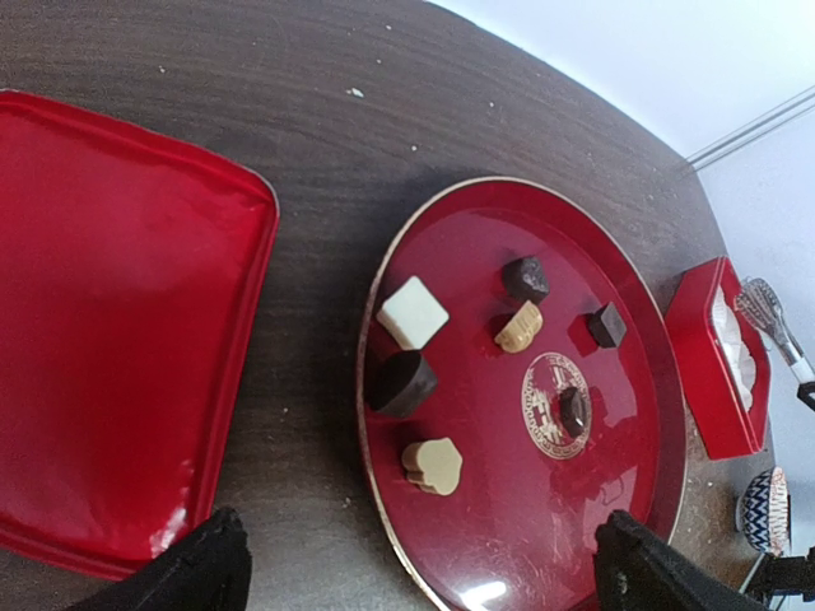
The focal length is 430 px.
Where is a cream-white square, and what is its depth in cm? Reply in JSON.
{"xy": [413, 312], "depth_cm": 20.3}
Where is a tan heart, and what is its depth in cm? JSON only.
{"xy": [432, 465], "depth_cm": 18.4}
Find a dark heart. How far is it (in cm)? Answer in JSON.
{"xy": [404, 383], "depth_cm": 17.8}
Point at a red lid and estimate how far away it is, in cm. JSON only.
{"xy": [113, 331], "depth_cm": 14.4}
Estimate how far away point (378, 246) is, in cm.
23.0
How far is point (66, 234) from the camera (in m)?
0.140
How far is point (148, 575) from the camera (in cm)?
5.8
